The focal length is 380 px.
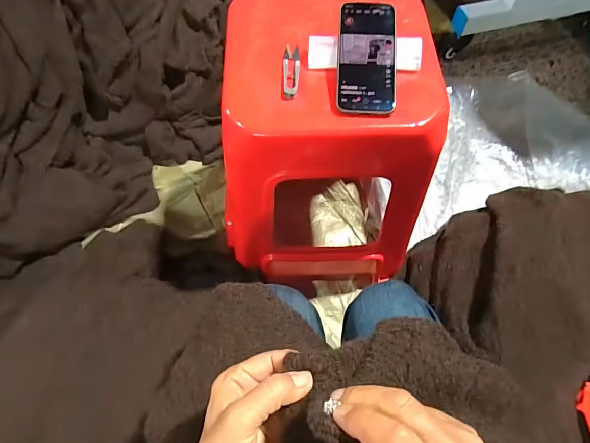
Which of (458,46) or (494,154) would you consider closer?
(494,154)

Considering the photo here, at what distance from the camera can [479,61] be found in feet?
4.19

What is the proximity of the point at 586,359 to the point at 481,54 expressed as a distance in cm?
105.3

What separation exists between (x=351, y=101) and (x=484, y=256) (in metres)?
0.43

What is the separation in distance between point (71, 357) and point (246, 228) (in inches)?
13.45

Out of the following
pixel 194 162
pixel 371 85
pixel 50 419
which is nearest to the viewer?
pixel 371 85

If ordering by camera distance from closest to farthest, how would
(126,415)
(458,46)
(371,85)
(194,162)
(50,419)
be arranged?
(371,85) < (50,419) < (126,415) < (194,162) < (458,46)

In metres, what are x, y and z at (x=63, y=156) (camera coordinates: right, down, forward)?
(-0.585, -0.163, 0.954)

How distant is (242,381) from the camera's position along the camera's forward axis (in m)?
0.28

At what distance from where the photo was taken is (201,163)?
1.04m

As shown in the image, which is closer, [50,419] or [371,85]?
[371,85]

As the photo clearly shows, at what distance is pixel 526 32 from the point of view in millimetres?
1369

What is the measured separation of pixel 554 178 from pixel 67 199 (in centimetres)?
125.8

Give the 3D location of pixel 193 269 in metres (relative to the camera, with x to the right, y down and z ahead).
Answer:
(-0.223, 0.105, 0.827)

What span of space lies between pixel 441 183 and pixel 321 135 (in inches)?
24.30

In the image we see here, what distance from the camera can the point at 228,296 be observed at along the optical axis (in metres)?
0.46

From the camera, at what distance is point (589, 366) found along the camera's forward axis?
0.64m

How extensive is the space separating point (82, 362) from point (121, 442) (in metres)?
0.14

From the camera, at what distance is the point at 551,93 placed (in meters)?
1.20

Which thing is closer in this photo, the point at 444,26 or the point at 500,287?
the point at 500,287

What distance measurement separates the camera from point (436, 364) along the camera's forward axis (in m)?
0.34

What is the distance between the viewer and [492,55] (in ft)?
4.33

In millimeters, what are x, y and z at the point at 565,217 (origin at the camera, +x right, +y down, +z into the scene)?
(503, -7, 702)
